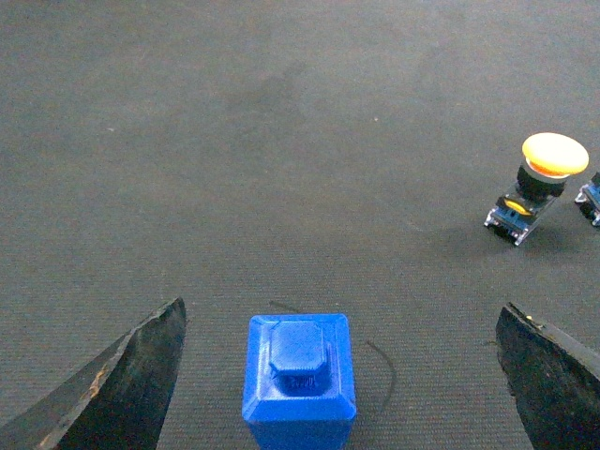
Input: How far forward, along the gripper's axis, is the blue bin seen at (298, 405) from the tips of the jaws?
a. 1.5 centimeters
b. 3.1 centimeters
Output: a.
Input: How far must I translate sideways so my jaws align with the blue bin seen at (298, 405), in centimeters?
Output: left 1.2 centimeters
